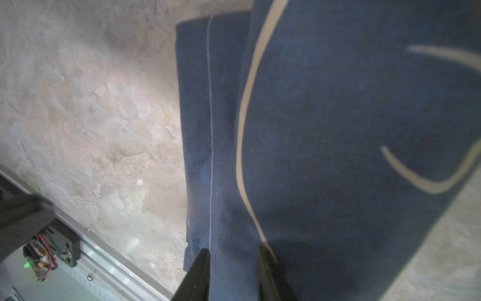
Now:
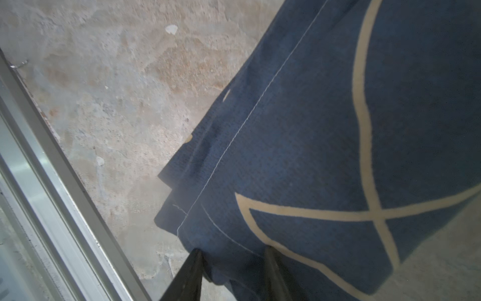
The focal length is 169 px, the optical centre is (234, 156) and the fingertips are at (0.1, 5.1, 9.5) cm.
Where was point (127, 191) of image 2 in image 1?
[174, 278]
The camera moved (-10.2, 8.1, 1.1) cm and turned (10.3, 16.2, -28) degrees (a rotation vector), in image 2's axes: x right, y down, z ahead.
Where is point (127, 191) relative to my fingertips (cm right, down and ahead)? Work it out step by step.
Same point in image 1: (174, 278)
Lens distortion: small, but non-square pixels can throw off triangulation
Depth by eye ≈ 13.9 cm
Right of the camera ≈ -8.8 cm
Down from the camera ≈ 2.7 cm
Offset = (right, down, depth) - fingertips = (-8.8, 2.7, 13.9) - (0.1, 5.1, 9.5) = (-8.9, -2.4, 4.4) cm
Between the fingers? no
